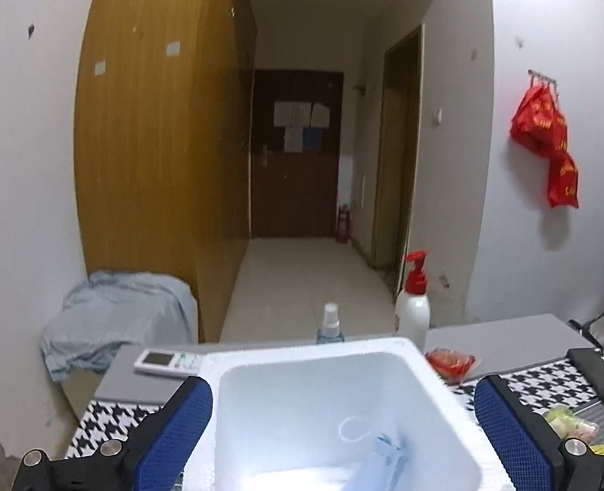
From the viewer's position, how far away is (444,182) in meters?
1.649

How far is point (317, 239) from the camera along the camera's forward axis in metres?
3.999

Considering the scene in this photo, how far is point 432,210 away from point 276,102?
8.283ft

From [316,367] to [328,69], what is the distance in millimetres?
3924

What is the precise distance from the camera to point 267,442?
25.2 cm

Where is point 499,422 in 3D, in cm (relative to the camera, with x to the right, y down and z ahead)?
(6.0, 5.3, 7.5)

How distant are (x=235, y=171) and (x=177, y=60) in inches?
61.16

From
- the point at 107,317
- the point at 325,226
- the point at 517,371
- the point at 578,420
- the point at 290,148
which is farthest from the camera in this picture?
the point at 325,226

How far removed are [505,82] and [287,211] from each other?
3.026 metres

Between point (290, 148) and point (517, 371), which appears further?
point (290, 148)

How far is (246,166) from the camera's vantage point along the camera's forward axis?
3.559 metres

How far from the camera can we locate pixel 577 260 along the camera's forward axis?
1.406 m

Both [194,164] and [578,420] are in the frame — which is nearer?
[578,420]

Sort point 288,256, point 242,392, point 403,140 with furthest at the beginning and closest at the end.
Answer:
point 288,256 > point 403,140 > point 242,392

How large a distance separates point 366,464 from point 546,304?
1833 mm

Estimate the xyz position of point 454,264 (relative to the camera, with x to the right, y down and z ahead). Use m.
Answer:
(0.785, 0.084, 1.551)

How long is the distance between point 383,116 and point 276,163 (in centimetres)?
152.5

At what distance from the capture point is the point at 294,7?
2.637 meters

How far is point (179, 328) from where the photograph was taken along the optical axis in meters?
1.235

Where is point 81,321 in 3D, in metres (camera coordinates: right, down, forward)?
(-0.859, 0.255, 1.022)

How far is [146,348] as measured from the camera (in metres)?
0.498

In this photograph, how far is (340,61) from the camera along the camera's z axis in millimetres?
3449
